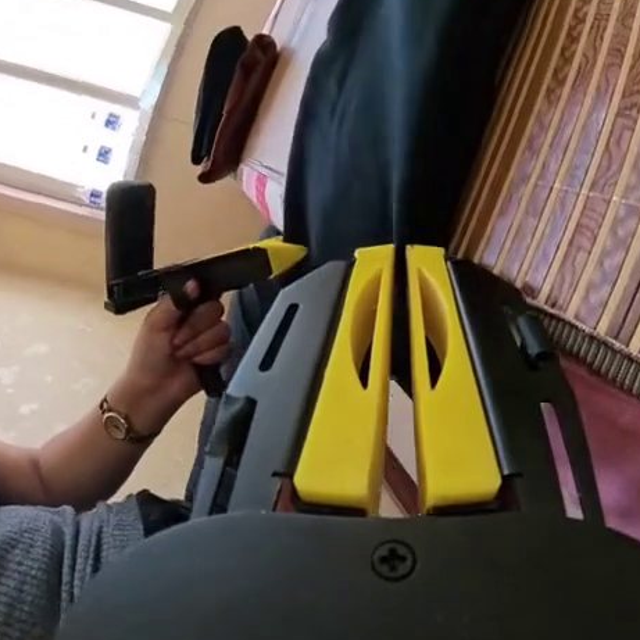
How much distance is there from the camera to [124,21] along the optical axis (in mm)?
1162

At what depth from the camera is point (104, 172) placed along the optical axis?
1.363 m

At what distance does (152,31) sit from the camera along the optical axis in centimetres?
121.1

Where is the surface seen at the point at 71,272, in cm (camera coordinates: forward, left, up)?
(142.3, 101.8, 15.4)

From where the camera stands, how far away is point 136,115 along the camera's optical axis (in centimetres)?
131.1

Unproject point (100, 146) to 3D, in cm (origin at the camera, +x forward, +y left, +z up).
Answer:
(132.6, 89.8, 63.9)

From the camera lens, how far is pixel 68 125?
126.9cm

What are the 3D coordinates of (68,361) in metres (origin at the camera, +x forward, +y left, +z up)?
(1.108, 0.793, -0.151)

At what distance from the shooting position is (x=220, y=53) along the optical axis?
593mm

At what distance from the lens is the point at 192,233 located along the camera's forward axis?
57.94 inches

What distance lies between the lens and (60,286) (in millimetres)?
1382

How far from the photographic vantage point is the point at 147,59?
4.127ft
